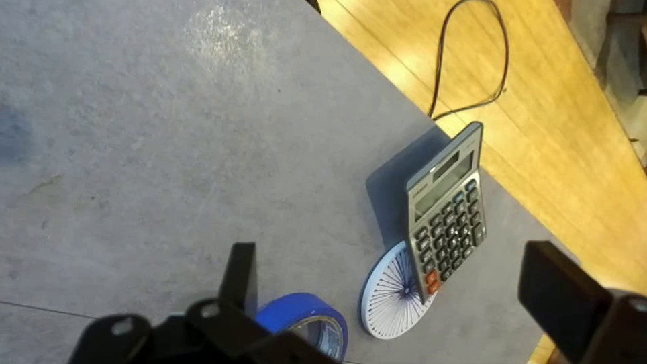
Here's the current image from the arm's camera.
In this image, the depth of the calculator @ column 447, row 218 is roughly 429 millimetres.
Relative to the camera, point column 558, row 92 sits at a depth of 1833 millimetres.
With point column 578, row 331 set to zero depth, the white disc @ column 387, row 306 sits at 305 millimetres.
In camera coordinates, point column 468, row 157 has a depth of 421 millimetres.
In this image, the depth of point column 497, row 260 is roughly 562 millimetres.
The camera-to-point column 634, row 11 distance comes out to 1935 millimetres.
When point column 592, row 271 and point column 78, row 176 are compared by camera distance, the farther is point column 592, row 271.
